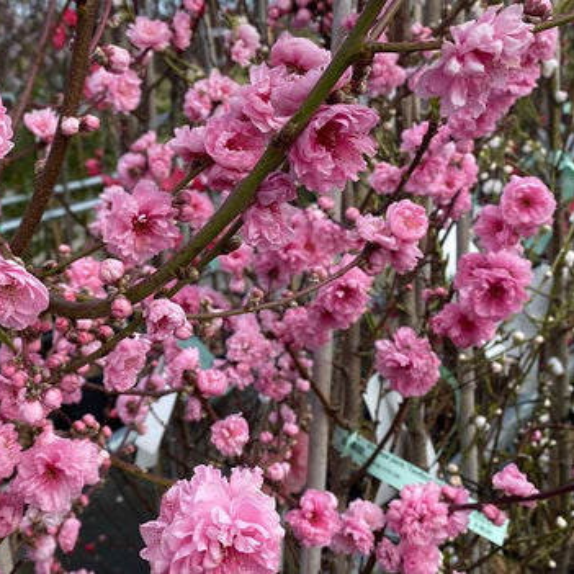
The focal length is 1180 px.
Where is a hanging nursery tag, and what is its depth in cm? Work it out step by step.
Pixel: (406, 476)
Endpoints: (336, 434), (504, 537)
Apparent size = √((504 − 336)² + (537 − 434)²) = 197 px
Real size ≈ 12.0 cm
Depth = focal length × real size / apparent size = 1180 × 12.0 / 197 = 71.9 cm
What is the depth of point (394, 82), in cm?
77.0
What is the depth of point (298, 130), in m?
0.465
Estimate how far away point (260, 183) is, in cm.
48.6
